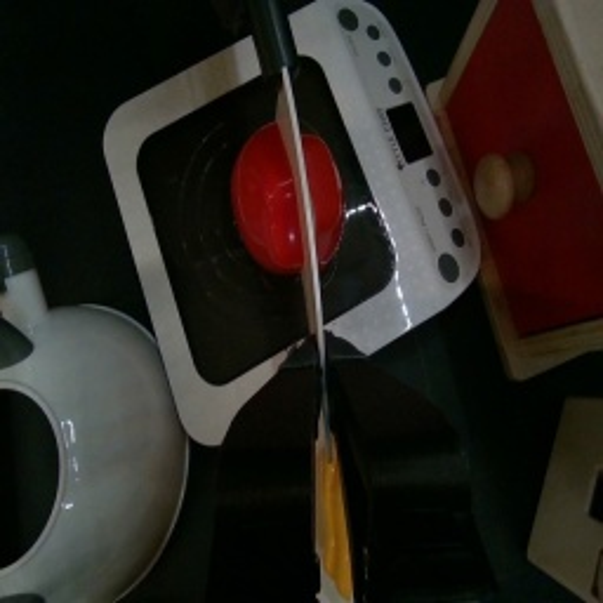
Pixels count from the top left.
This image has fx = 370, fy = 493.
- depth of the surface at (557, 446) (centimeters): 22.6
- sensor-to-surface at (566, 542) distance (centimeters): 19.4
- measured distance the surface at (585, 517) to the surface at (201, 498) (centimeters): 21.5
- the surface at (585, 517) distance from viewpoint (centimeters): 18.9
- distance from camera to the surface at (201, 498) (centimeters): 23.6
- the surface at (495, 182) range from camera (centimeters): 19.5
